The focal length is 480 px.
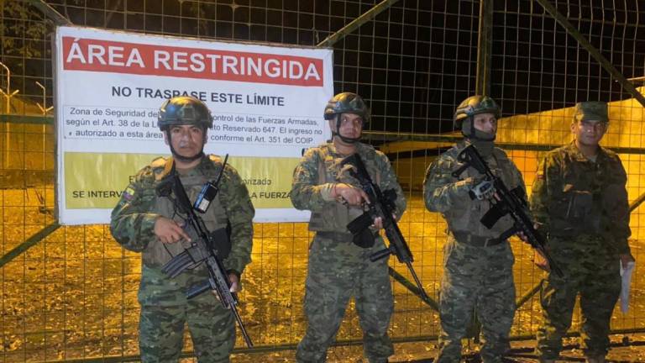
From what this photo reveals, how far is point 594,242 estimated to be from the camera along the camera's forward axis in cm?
349

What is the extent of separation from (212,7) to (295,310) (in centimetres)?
486

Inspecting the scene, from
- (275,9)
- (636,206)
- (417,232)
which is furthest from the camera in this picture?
(417,232)

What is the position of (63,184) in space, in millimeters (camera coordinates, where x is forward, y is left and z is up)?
(3303, 1772, -20)

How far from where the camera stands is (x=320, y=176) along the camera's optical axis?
123 inches

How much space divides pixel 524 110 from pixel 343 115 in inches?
472

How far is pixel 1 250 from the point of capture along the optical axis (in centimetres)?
748

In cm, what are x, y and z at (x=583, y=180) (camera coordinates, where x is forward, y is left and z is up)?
(349, -189, 1)

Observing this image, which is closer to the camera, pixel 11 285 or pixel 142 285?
pixel 142 285

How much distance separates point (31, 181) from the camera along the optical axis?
11133mm

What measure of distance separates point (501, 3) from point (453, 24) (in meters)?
4.54

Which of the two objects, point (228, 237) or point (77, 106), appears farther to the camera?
point (77, 106)

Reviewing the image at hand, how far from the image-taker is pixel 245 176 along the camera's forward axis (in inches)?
143

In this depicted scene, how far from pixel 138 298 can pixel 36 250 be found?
5793 mm

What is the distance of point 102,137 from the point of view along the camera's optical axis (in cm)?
333

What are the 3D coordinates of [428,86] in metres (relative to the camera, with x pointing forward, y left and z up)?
(4.26, -0.94, 0.83)

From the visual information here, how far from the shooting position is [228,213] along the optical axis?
277 cm

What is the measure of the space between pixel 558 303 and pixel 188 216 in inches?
105

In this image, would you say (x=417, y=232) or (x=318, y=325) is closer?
(x=318, y=325)

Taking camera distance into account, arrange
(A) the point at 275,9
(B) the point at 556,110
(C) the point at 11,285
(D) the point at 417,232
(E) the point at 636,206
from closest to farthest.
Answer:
(A) the point at 275,9 → (E) the point at 636,206 → (C) the point at 11,285 → (B) the point at 556,110 → (D) the point at 417,232

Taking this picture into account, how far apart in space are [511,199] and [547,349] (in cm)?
119

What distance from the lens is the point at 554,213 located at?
351cm

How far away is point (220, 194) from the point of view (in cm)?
275
